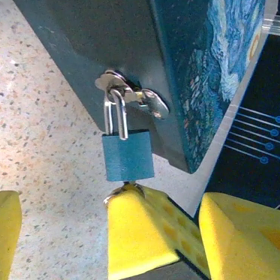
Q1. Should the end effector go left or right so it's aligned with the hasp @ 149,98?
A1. right

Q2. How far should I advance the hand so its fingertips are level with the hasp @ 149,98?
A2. 45 mm

